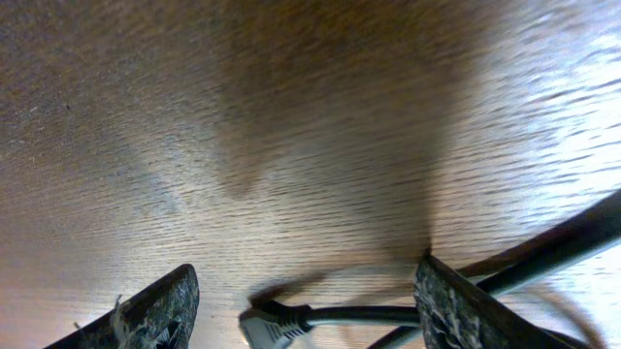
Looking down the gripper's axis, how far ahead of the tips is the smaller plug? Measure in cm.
2.8 centimetres from the fingertips.
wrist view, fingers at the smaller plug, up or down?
Should be down.
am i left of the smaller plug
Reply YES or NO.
NO
